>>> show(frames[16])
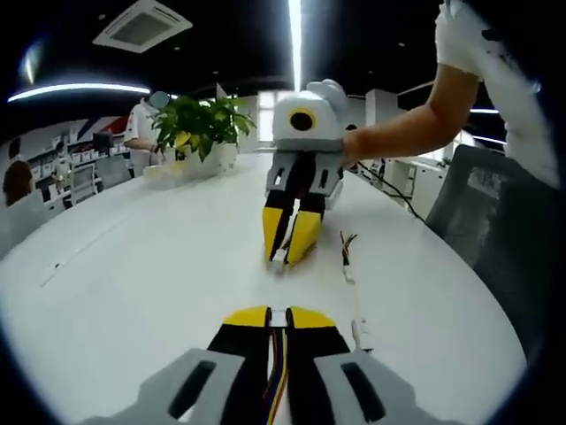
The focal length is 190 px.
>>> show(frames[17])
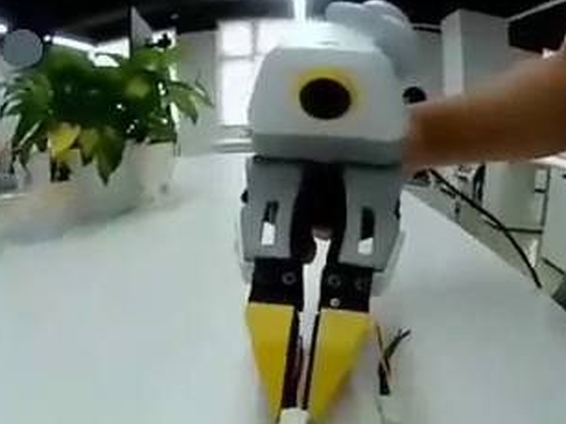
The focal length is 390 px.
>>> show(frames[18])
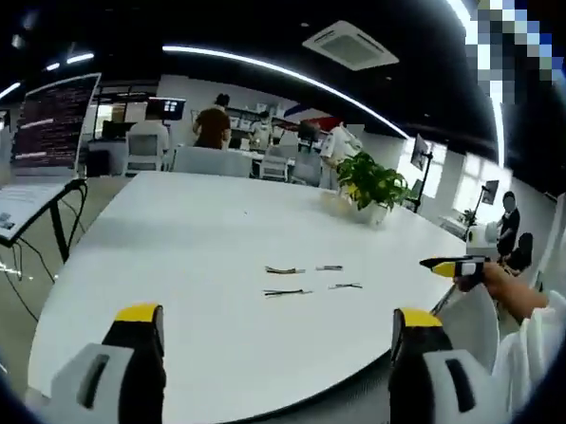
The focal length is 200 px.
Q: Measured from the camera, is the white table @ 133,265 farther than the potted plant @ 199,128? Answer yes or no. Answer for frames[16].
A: no
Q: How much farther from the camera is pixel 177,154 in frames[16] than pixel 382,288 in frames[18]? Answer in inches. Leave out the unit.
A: 5.0
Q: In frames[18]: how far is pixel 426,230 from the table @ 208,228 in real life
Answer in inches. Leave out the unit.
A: 53.2
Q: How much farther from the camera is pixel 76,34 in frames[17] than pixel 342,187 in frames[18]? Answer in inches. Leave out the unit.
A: 142.2
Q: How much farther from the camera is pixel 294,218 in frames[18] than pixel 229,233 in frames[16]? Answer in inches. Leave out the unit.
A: 20.7
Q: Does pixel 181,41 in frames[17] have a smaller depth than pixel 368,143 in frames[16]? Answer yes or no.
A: no
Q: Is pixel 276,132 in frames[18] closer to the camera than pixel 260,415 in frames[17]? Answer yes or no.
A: no
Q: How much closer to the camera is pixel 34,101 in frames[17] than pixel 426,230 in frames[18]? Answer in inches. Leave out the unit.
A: 23.7
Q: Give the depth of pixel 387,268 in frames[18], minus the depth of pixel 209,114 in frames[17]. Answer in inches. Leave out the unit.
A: -198.7
